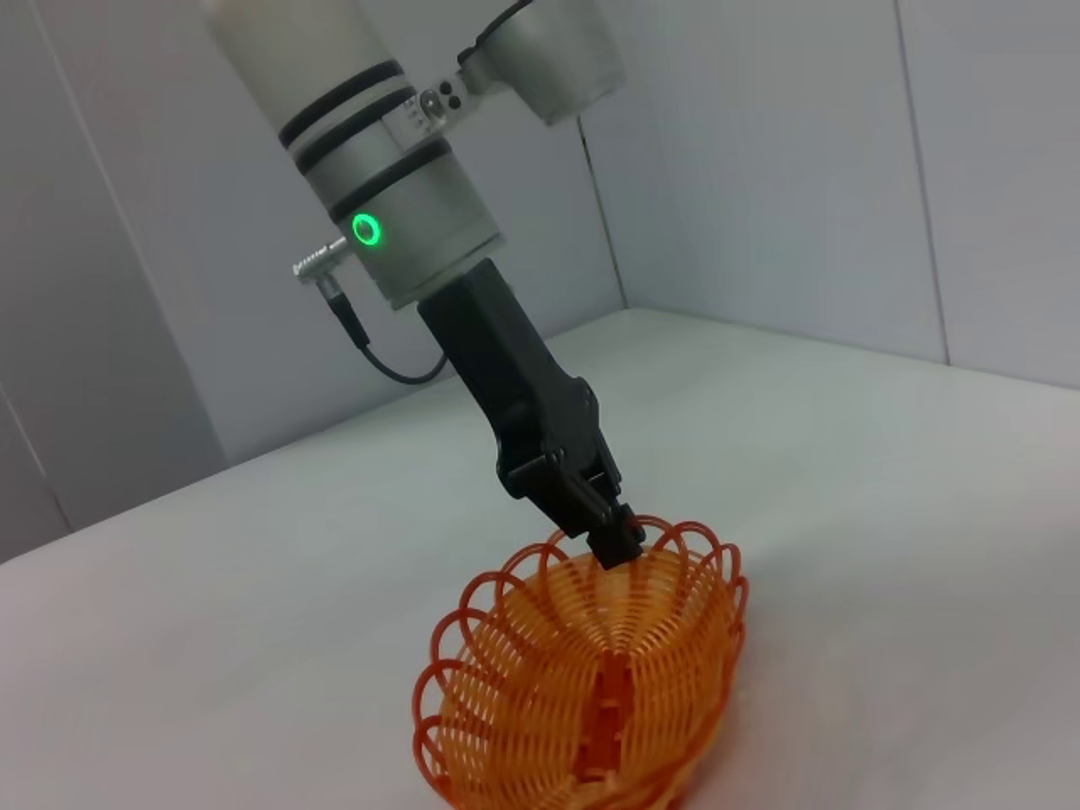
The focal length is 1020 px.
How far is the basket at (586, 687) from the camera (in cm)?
43.6
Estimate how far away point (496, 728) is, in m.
0.416
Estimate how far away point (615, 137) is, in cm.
93.2
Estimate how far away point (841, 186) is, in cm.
68.3
